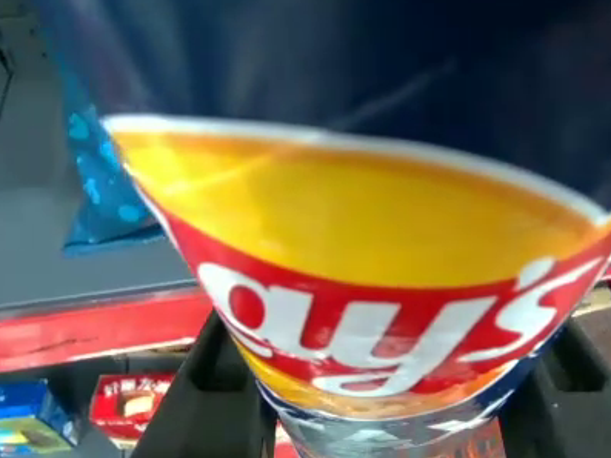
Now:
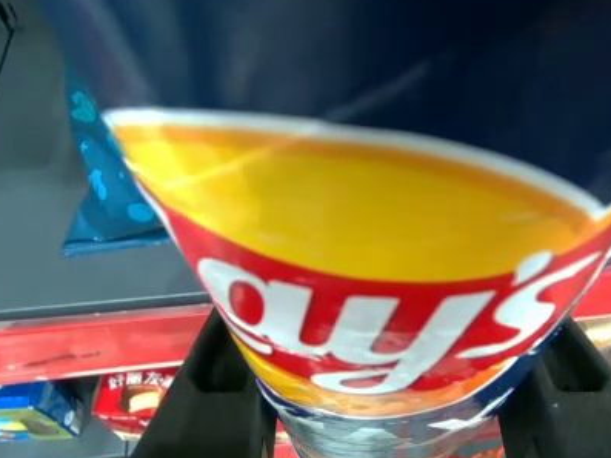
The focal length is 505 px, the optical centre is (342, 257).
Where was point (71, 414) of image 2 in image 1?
[69, 425]
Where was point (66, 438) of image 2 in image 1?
[65, 450]
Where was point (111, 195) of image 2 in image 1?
[104, 200]
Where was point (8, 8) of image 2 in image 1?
[7, 53]
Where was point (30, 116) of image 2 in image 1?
[29, 143]
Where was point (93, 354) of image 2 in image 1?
[91, 338]
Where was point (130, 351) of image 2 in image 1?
[123, 334]
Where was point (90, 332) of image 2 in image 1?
[88, 319]
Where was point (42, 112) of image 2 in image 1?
[40, 140]
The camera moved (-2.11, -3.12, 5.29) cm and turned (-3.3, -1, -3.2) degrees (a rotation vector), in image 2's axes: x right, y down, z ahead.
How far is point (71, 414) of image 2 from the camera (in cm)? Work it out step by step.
Match in image 1: (69, 425)
Lens distortion: small
With the camera's turn undone = (69, 425) rotated by (3.3, 1, 3.2) degrees = (77, 377)
Parallax in y = 377 − 414 = -37 px
Pixels from centre = 377 − 257 = 120 px
Depth = (focal length × move down − pixels from centre × move ahead) / parallax = (505 × (-3.12) − 120 × 5.29) / (-37) = (-1575.6 − 634.8) / (-37) = -2210.4 / (-37) = 59.7 cm
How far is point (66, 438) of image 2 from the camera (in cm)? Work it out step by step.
Match in image 1: (65, 450)
Lens distortion: small
With the camera's turn undone = (65, 450) rotated by (3.3, 1, 3.2) degrees = (72, 401)
Parallax in y = 401 − 438 = -37 px
Pixels from centre = 401 − 257 = 144 px
Depth = (focal length × move down − pixels from centre × move ahead) / parallax = (505 × (-3.12) − 144 × 5.29) / (-37) = (-1575.6 − 761.76) / (-37) = -2337.36 / (-37) = 63.2 cm
